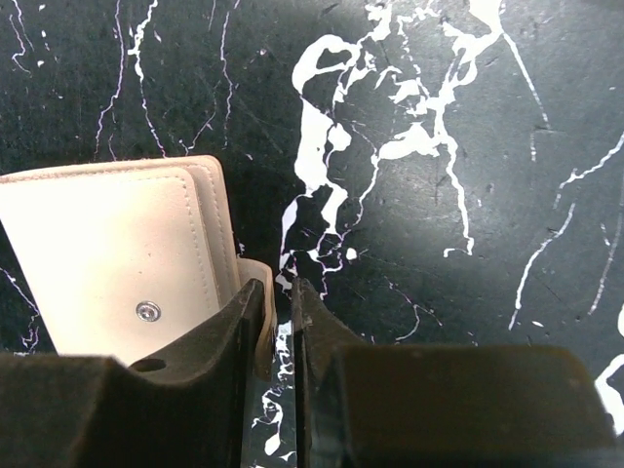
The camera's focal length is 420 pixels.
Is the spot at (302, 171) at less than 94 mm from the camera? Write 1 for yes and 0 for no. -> 0
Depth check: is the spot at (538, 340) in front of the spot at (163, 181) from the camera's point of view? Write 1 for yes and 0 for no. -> 0
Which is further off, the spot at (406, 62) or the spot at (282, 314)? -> the spot at (282, 314)
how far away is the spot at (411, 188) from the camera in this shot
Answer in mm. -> 147 mm
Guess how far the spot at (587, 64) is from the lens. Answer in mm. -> 129 mm
